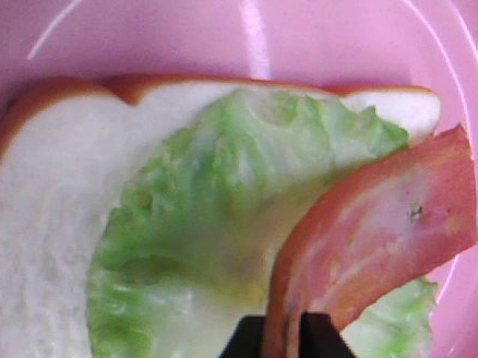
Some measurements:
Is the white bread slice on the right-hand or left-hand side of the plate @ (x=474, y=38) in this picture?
left
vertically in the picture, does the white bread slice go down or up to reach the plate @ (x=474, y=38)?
up
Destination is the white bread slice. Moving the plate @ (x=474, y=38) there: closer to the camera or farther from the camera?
closer
